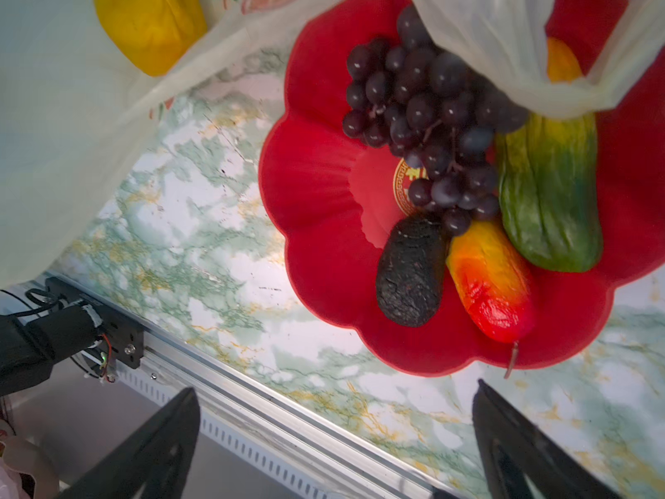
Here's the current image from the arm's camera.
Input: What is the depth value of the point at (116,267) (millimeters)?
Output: Maybe 387 mm.
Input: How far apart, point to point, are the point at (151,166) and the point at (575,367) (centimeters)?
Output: Straight line: 44.8 cm.
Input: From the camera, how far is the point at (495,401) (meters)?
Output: I'd estimate 0.086 m.
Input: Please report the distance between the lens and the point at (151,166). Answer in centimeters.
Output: Roughly 32.1 cm from the viewpoint.
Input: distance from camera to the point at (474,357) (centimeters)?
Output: That's 19.5 cm.
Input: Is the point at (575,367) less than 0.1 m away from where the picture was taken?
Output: No.
